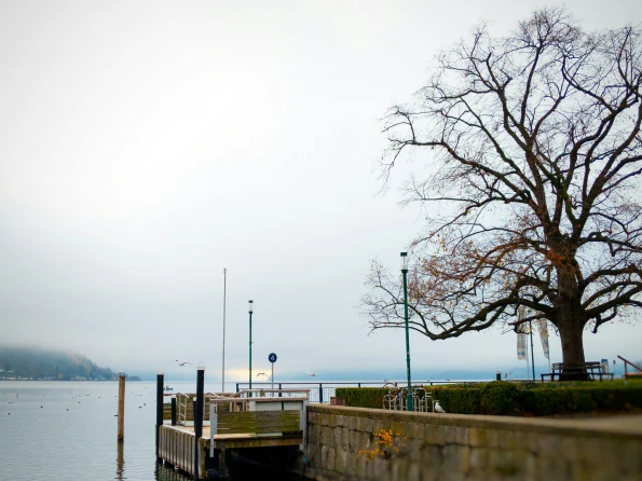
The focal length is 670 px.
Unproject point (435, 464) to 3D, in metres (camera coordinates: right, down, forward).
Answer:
(2.55, 5.00, 14.94)

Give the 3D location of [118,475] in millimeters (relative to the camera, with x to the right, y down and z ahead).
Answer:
(-7862, 9096, 25840)

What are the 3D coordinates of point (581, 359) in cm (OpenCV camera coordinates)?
(893, 410, 2314)

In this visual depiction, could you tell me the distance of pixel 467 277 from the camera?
23384 millimetres

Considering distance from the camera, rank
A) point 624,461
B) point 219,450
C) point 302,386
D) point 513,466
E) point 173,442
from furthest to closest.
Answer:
1. point 302,386
2. point 173,442
3. point 219,450
4. point 513,466
5. point 624,461

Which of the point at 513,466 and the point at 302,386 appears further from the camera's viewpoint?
the point at 302,386

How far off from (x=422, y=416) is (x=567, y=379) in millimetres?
8921

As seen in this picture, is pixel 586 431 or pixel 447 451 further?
pixel 447 451

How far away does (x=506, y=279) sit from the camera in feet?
76.8

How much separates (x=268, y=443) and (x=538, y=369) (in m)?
27.8

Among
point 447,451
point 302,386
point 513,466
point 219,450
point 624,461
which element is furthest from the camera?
point 302,386

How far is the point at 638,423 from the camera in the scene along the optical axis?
37.8 feet

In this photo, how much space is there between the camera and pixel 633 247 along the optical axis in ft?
73.5

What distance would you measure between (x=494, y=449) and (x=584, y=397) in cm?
279

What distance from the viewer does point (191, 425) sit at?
1100 inches

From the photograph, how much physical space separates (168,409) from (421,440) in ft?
59.1

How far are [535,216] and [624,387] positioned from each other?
1098cm

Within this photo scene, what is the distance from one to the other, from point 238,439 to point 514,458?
10.9 meters

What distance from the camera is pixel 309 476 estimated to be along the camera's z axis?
21.3 meters

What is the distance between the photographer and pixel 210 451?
21.2m

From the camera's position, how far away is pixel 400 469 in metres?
16.3

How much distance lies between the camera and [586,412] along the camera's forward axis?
47.1ft

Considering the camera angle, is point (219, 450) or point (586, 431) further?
point (219, 450)
